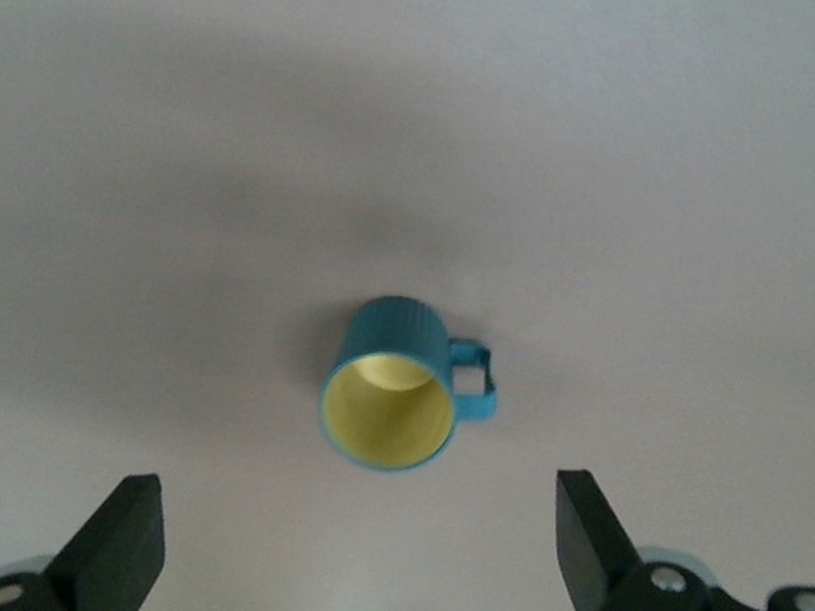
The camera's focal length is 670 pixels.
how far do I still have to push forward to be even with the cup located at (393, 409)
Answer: 29.0 cm.
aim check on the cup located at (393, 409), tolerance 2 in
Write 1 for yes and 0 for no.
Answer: 0
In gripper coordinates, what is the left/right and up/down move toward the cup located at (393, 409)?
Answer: Right by 0.6 cm; down by 9.1 cm.
